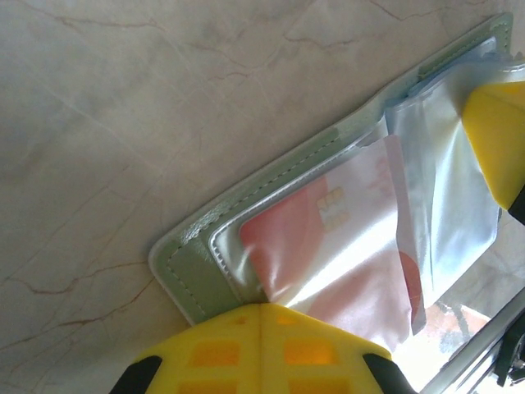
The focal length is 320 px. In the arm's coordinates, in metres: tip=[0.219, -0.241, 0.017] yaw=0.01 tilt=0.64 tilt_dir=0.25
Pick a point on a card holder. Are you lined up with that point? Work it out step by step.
Card holder: pixel (199, 282)
Going straight down, the gripper lands at: (253, 313)
Gap right in the picture ≈ -0.017 m
Gap up in the picture ≈ 0.018 m
Picture right, in the arm's axes = (cos(yaw), sin(yaw)) = (cos(0.01), sin(0.01)) = (1.000, 0.010)
Picture up, in the arm's axes = (-sin(yaw), cos(yaw)) = (-0.010, 1.000)
Move = gap right * picture right + gap up * picture up = -0.017 * (1.000, 0.010) + 0.018 * (-0.010, 1.000) = (-0.017, 0.018) m
Target = tip + move = (0.219, -0.241) + (-0.017, 0.018) = (0.202, -0.223) m
Length of the move = sqrt((-0.017)^2 + 0.018^2) = 0.025 m
Lined up (within 0.02 m)? 0.025 >= 0.02, so no
